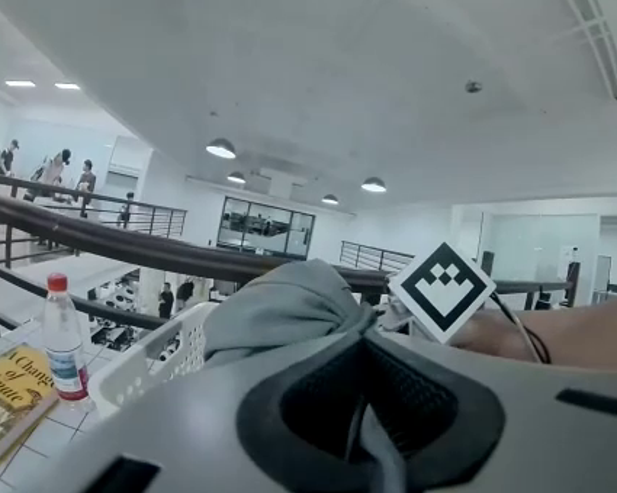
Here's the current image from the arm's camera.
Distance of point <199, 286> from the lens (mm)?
7550 mm
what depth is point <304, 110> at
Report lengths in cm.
362.7 cm
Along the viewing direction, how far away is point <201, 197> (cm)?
707.1 cm
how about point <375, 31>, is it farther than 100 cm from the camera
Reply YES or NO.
YES
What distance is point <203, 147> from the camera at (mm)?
5738 mm
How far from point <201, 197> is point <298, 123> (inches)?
180.0 in
